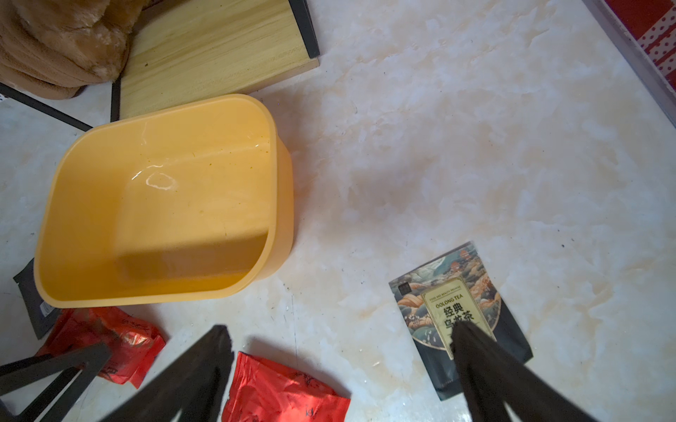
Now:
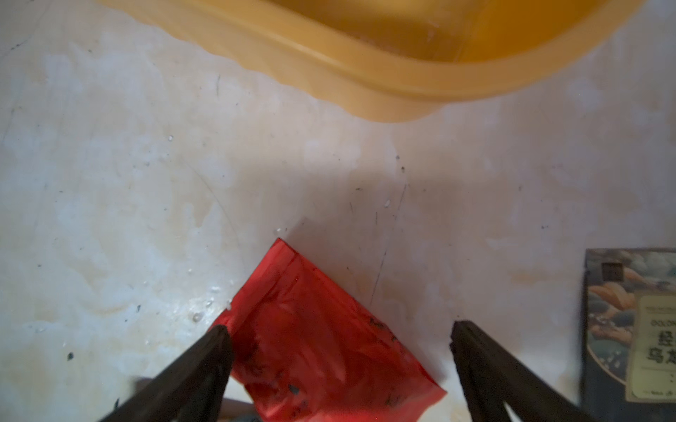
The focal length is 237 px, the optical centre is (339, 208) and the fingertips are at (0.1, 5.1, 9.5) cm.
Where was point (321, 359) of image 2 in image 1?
[270, 404]
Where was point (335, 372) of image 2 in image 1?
[278, 408]
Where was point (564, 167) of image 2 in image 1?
[358, 249]
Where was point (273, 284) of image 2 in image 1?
[242, 375]
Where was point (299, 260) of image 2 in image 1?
[250, 357]
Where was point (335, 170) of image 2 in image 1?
[260, 304]
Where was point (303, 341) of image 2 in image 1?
[260, 398]
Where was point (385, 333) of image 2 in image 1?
[303, 377]
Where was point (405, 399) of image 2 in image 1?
[322, 412]
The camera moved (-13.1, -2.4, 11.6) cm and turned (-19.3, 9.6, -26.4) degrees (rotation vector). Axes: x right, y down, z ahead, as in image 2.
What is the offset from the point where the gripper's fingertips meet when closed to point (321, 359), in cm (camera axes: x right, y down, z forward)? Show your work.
Match in image 1: (270, 404)
Lens distortion: small
Corrected for the turn = (270, 404) rotated by (19.3, -9.6, 26.4) degrees = (183, 256)
Disparity in x = 183 - 321 = -138 px
Pixels from centre = 183 - 339 = -156 px
Depth = (focal length · move right - pixels from centre · move ahead) / disparity = (237 · (-13.1) - (-156) · 11.6) / (-138) = (-3104.7 - (-1809.6)) / (-138) = -1295.1 / (-138) = 9.4 cm
Right of the camera ≈ -0.7 cm
Down from the camera ≈ 5.6 cm
From the fingertips = (right, down, depth) - fingertips = (-0.7, 5.6, 9.4) - (0.1, 5.1, 9.5) = (-0.8, 0.5, -0.1) cm
Between the fingers? yes
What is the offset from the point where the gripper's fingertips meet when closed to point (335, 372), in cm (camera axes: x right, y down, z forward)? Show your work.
Match in image 1: (278, 408)
Lens distortion: small
Corrected for the turn = (278, 408) rotated by (19.3, -9.6, 26.4) degrees = (189, 262)
Disparity in x = 189 - 335 = -146 px
Pixels from centre = 189 - 339 = -150 px
Depth = (focal length · move right - pixels from centre · move ahead) / disparity = (237 · (-13.1) - (-150) · 11.6) / (-146) = (-3104.7 - (-1740)) / (-146) = -1364.7 / (-146) = 9.3 cm
Right of the camera ≈ -0.1 cm
Down from the camera ≈ 6.0 cm
From the fingertips = (right, down, depth) - fingertips = (-0.1, 6.0, 9.3) - (0.1, 5.1, 9.5) = (-0.2, 0.9, -0.2) cm
Between the fingers? yes
